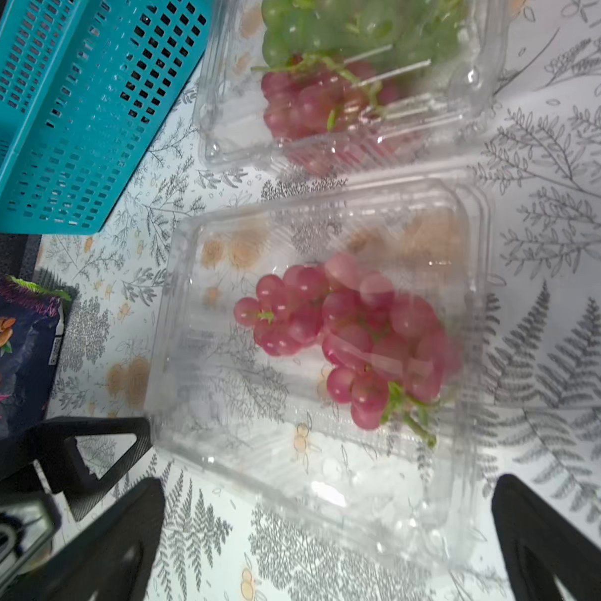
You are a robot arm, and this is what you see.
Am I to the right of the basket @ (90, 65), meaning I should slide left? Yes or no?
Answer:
Yes
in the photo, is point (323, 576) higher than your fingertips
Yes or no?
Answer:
No
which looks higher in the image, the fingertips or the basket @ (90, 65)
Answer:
The basket @ (90, 65)
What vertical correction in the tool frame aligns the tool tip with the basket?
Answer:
Up 5 inches
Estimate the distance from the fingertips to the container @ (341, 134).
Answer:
6 inches
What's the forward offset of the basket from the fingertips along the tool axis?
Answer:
11 inches
